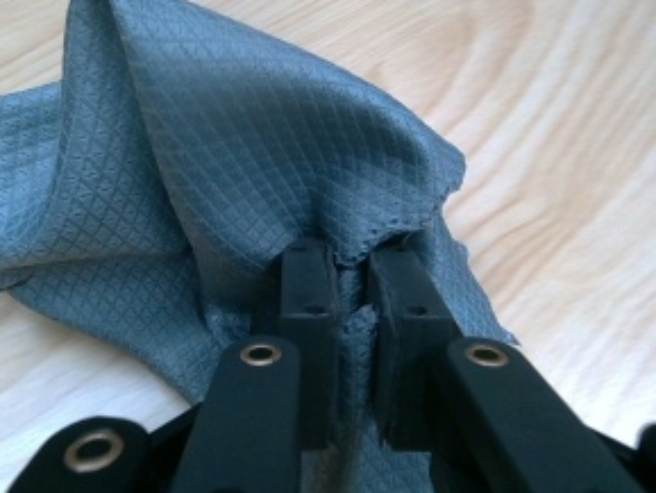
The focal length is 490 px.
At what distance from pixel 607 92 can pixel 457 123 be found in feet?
0.191

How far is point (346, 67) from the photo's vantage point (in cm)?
17.0

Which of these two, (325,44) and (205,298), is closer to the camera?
(205,298)

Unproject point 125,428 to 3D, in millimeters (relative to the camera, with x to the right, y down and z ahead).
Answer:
(-26, 23, 60)

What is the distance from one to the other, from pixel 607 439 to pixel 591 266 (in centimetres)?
8.1

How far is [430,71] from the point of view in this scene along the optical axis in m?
0.172

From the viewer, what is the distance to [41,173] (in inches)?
3.83

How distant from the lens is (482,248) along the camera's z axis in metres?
0.137

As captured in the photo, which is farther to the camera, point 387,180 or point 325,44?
point 325,44

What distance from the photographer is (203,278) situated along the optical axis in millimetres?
97

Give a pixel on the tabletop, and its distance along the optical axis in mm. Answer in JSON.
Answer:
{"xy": [632, 137], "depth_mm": 164}

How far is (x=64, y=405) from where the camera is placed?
0.104m

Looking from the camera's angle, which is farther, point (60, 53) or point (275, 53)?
point (60, 53)

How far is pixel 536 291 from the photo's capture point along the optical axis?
0.429 ft

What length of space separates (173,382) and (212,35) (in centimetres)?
6.5

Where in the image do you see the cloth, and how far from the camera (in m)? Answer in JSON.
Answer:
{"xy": [189, 157], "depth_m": 0.086}

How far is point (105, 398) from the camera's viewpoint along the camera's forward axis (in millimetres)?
106

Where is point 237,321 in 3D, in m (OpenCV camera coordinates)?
(-0.019, 0.016, 0.102)

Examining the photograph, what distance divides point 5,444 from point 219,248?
6.3 centimetres
